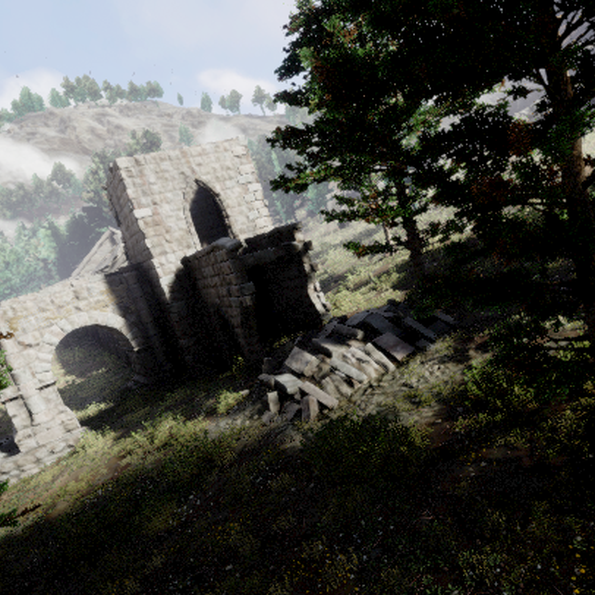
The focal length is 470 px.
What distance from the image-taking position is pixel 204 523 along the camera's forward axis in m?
9.30

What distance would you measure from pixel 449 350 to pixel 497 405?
339 cm

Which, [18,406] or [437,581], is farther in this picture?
[18,406]

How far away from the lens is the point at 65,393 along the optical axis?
2885 centimetres

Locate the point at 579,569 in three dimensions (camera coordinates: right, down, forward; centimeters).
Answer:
(321, 309, 488)

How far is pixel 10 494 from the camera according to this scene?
18.0 metres

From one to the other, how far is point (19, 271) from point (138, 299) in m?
44.6

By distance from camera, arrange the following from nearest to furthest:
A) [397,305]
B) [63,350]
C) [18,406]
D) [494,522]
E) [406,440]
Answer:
[494,522] → [406,440] → [397,305] → [18,406] → [63,350]

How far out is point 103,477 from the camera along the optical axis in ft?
51.1

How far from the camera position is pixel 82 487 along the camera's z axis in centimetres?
1527

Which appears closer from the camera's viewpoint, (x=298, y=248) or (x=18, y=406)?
(x=298, y=248)

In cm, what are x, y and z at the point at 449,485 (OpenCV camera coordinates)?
(243, 301, 709)

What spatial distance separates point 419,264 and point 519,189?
28.2 feet

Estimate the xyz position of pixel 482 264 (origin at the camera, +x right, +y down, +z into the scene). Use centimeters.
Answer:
(700, -119, 1734)

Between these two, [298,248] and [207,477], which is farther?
[298,248]

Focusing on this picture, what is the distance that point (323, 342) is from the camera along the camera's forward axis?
46.1ft

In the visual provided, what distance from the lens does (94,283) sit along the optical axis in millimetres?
21990

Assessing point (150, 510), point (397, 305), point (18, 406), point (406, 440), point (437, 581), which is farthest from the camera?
point (18, 406)

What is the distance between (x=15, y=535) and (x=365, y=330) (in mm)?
12280

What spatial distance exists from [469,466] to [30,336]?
19.3 metres

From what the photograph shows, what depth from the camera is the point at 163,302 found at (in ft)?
72.0

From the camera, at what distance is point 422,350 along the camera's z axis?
1243cm

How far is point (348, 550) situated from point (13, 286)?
6283cm
